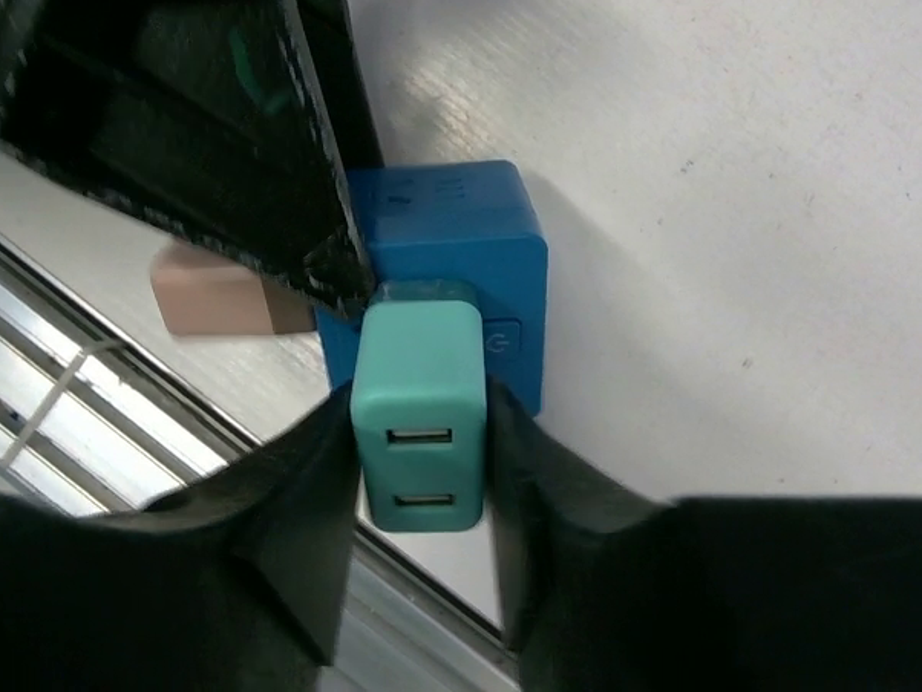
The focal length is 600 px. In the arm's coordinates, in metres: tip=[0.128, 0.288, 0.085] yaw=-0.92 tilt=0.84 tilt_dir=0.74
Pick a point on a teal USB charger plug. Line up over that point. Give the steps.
Teal USB charger plug: at (420, 378)
Going straight down, the gripper lands at: (422, 396)
Gap right in the picture ~ 0.004 m
Gap up in the picture ~ 0.008 m
Picture right, in the arm's axes = (cos(yaw), sin(yaw)) = (cos(-0.92), sin(-0.92)) = (0.606, -0.796)
Picture up, in the arm's axes = (-sin(yaw), cos(yaw)) = (0.796, 0.606)
Move = gap right * picture right + gap up * picture up = 0.004 * (0.606, -0.796) + 0.008 * (0.796, 0.606) = (0.009, 0.002) m
Goal = tip + move = (0.128, 0.288) + (0.009, 0.002) = (0.137, 0.290) m
Length of the move = sqrt(0.009**2 + 0.002**2) = 0.009 m
Lined up before moving (within 0.02 m)? 0.009 < 0.02, so yes
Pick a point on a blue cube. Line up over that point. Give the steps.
Blue cube: at (454, 221)
Going straight down, the gripper lands at: (422, 396)
Gap right in the picture ~ 0.007 m
Gap up in the picture ~ 0.044 m
Picture right, in the arm's axes = (cos(yaw), sin(yaw)) = (cos(-0.92), sin(-0.92)) = (0.606, -0.796)
Picture up, in the arm's axes = (-sin(yaw), cos(yaw)) = (0.796, 0.606)
Move = gap right * picture right + gap up * picture up = 0.007 * (0.606, -0.796) + 0.044 * (0.796, 0.606) = (0.039, 0.021) m
Goal = tip + move = (0.128, 0.288) + (0.039, 0.021) = (0.167, 0.309) m
Length of the move = sqrt(0.039**2 + 0.021**2) = 0.044 m
Lined up before moving (within 0.02 m)? 0.044 >= 0.02, so no
